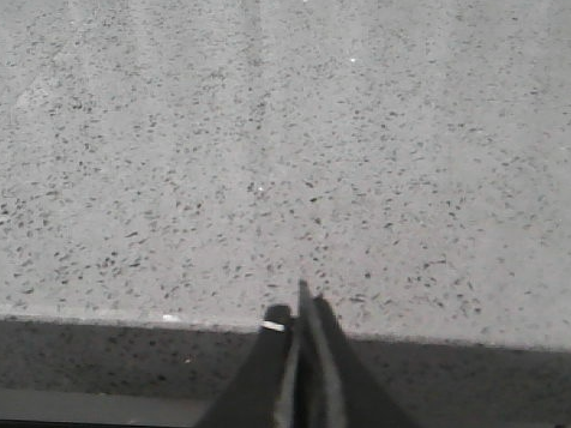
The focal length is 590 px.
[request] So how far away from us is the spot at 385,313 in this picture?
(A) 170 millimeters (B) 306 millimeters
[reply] (A)
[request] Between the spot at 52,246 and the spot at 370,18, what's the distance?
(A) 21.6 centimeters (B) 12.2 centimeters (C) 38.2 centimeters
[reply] (A)
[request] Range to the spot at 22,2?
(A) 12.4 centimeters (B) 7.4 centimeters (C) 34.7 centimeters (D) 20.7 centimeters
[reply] (C)
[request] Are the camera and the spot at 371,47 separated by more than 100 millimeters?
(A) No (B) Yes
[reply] (B)
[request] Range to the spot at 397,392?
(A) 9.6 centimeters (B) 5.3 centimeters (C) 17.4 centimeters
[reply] (C)
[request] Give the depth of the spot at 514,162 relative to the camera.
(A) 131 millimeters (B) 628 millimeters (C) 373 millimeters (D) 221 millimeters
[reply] (D)
